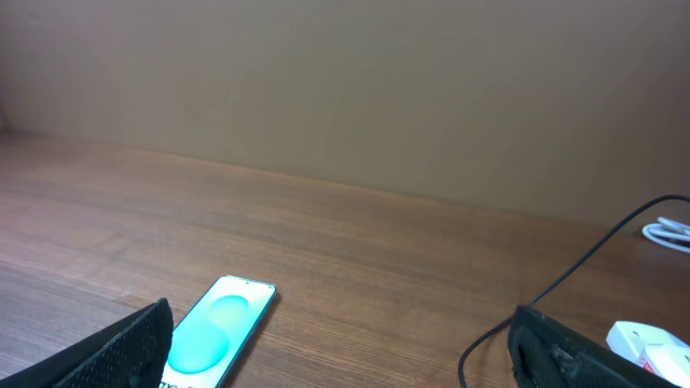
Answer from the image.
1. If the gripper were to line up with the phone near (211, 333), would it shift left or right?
left
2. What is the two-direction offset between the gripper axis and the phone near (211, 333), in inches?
left 4.6 inches; down 6.7 inches
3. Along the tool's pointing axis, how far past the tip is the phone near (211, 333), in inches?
6.2 inches
